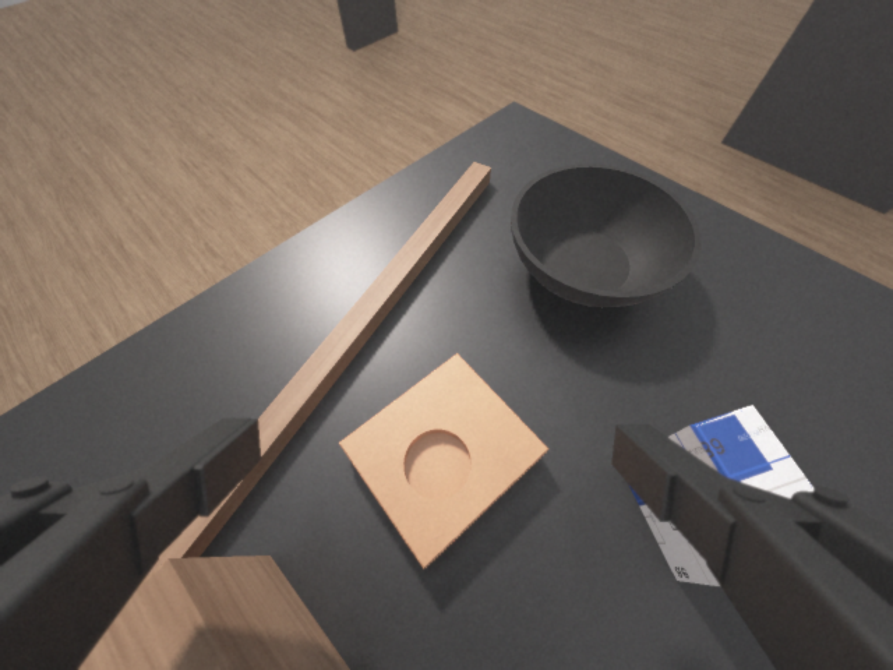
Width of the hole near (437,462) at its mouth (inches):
1.0 in
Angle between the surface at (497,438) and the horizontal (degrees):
0 deg
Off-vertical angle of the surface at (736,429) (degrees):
90 deg
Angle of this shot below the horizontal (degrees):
60 deg
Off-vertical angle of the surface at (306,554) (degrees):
90 deg
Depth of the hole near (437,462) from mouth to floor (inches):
0.2 in
